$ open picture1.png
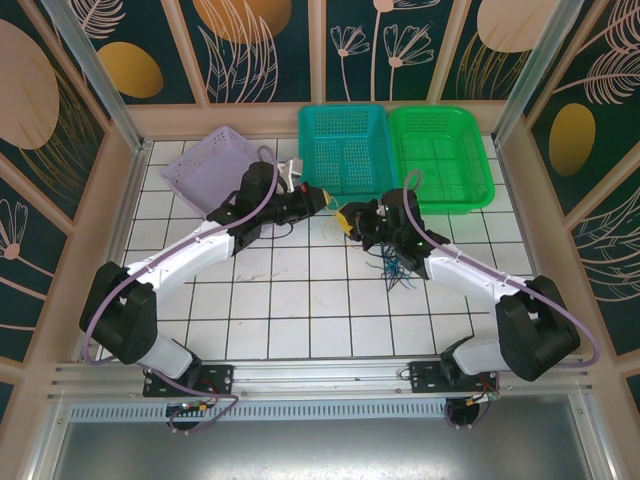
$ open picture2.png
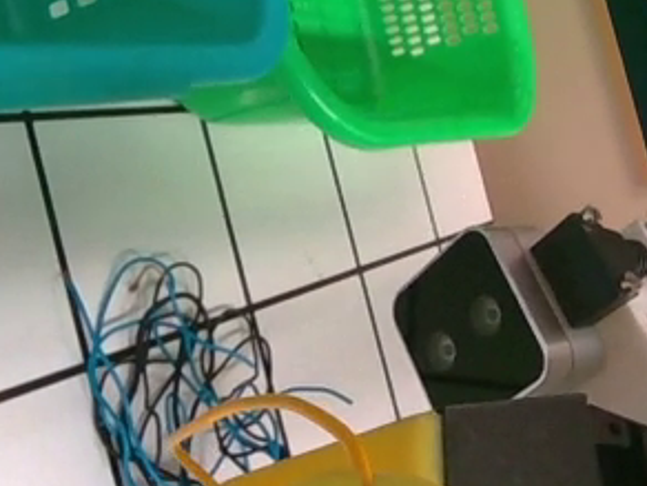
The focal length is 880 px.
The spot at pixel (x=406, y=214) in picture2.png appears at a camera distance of 56.4 centimeters.
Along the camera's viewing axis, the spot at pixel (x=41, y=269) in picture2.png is 33.7 centimeters out.
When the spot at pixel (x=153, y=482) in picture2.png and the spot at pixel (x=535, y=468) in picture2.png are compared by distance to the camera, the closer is the spot at pixel (x=535, y=468) in picture2.png.
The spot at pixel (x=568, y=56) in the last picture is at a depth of 67.2 centimeters.
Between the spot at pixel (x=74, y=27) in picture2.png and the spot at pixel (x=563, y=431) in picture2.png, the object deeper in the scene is the spot at pixel (x=74, y=27) in picture2.png.
